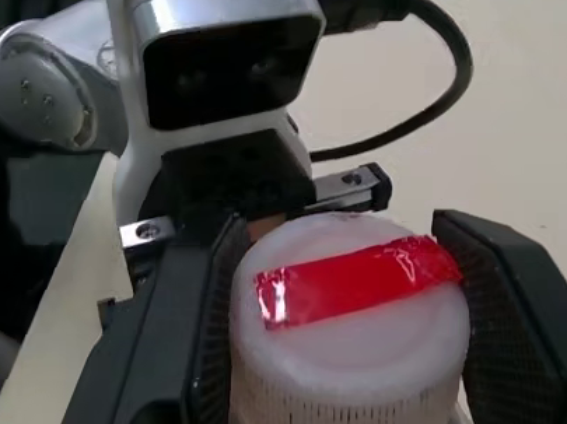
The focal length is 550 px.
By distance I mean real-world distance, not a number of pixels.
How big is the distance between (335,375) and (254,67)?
8.7 centimetres

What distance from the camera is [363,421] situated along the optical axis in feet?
0.250

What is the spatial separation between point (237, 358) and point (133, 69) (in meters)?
0.082

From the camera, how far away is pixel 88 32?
0.796 feet

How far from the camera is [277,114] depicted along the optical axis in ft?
0.560

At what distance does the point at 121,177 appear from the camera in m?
0.180

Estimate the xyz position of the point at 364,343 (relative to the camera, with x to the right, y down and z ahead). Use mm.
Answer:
(11, 18, 78)

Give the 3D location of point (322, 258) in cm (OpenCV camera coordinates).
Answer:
(0.6, 0.7, 8.7)

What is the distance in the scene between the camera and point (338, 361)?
7.6 centimetres

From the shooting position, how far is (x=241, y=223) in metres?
0.096

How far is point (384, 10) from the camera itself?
156 millimetres

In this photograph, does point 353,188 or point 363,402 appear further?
point 353,188

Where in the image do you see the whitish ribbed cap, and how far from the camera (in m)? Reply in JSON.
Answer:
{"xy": [352, 346], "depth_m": 0.078}

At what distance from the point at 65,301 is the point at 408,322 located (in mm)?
288

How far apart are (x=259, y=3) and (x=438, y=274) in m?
0.072

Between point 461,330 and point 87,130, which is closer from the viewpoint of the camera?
point 461,330

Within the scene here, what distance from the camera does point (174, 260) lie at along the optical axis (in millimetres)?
79

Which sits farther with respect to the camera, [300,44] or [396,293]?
[300,44]
